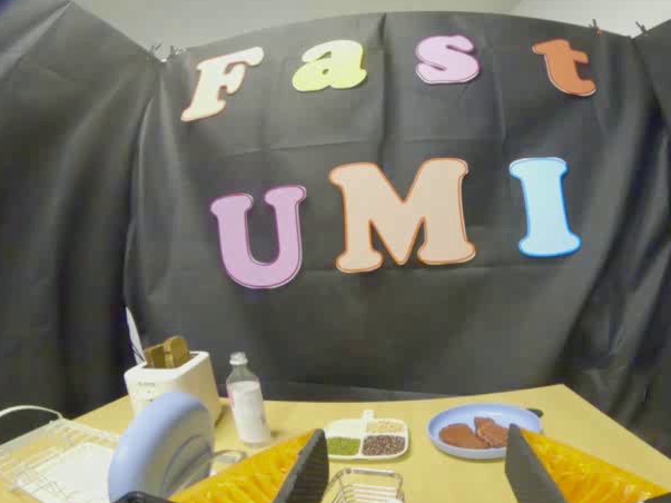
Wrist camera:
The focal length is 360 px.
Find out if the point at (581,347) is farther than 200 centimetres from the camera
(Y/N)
N
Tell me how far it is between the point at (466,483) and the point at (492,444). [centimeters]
11.0 centimetres
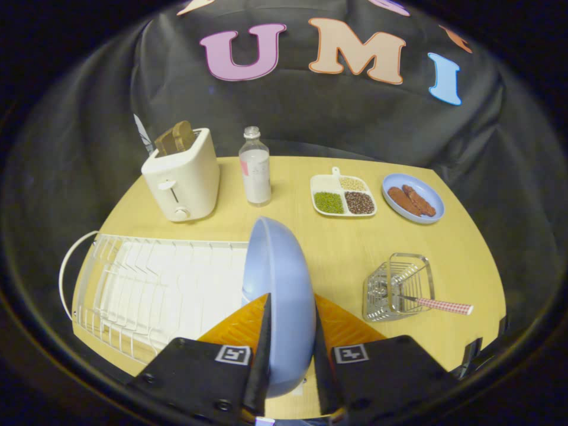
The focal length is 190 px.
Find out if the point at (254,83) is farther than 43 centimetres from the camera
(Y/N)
Y
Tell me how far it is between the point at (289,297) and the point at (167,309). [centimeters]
29.1 centimetres
